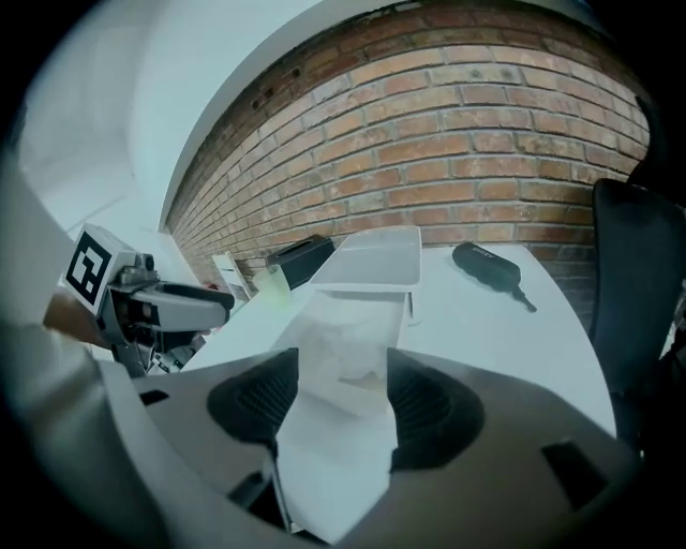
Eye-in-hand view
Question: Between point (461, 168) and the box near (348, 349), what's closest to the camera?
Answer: The box near (348, 349).

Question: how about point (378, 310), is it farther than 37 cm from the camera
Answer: No.

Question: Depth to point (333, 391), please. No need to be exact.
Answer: 19 cm.

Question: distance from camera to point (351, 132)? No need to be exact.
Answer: 35 cm.

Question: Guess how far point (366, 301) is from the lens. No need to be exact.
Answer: 31 cm.

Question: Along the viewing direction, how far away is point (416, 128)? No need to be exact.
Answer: 29 cm.

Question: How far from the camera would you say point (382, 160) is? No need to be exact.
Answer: 37 cm.

